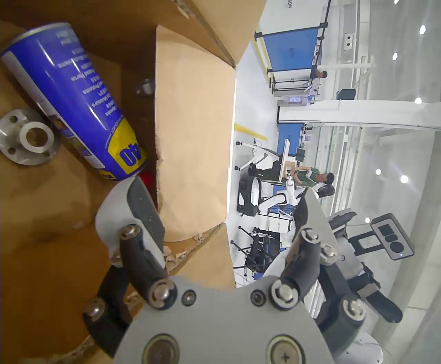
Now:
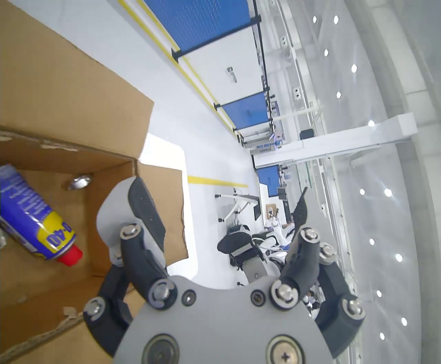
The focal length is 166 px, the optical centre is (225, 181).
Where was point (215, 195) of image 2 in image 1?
[237, 142]
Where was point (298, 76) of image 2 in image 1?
[356, 20]
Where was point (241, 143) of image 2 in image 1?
[271, 89]
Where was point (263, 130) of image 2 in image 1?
[301, 79]
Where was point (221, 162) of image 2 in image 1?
[247, 107]
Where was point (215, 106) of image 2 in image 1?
[256, 35]
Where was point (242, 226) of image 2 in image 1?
[255, 178]
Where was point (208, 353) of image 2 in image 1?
on the gripper
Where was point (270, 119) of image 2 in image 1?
[313, 66]
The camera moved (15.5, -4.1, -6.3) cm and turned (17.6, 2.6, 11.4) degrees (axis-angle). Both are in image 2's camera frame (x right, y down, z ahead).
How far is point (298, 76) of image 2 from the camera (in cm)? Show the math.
Same point in image 1: (356, 20)
Lens distortion: too large to triangulate
Depth: about 547.6 cm
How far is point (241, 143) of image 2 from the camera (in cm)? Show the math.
Same point in image 1: (271, 89)
Lens distortion: small
With the camera's turn undone = (271, 89) rotated by (-17.6, -2.6, -11.4) degrees = (246, 142)
Disparity in x = 246 - 241 = 5 px, too small to triangulate
Depth: about 535.5 cm
